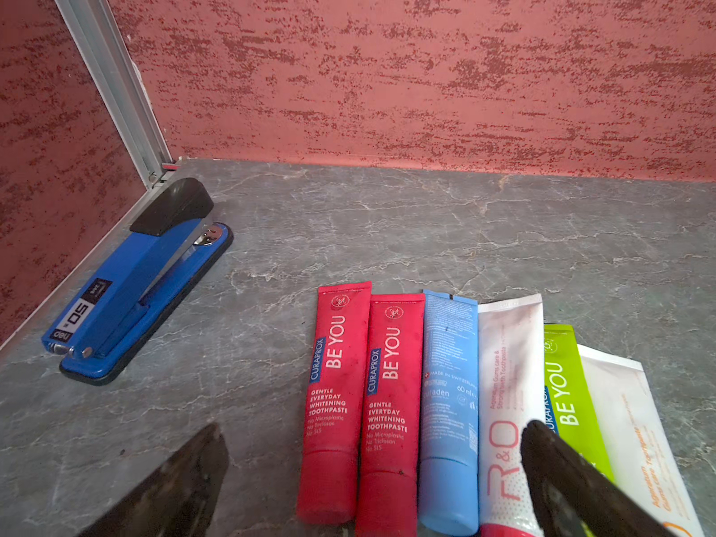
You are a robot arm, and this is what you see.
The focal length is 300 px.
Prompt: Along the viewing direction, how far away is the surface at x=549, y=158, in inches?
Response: about 16.7 inches

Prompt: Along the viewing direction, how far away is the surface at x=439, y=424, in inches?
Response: about 6.3 inches

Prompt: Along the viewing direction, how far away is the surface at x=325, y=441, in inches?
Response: about 6.1 inches

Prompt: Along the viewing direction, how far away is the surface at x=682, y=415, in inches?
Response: about 7.5 inches

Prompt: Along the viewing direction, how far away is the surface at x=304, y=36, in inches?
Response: about 14.0 inches

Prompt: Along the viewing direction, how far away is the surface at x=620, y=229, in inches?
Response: about 12.8 inches

